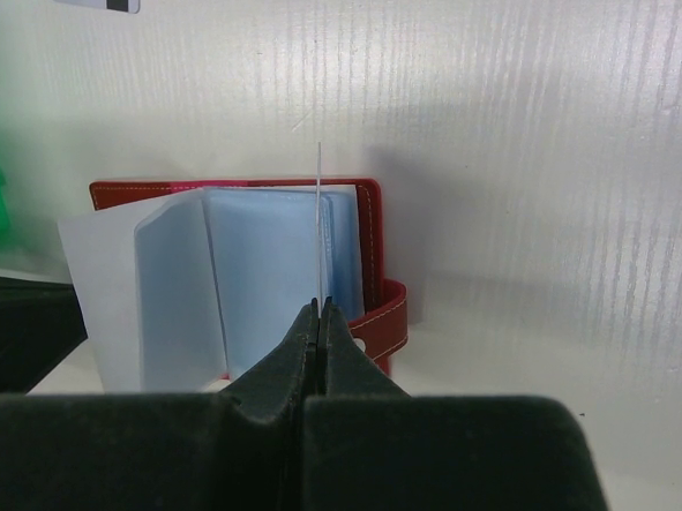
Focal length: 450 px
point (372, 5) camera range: 159 mm
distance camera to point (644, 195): 144 mm
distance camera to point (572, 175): 150 mm
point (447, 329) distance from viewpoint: 184 mm
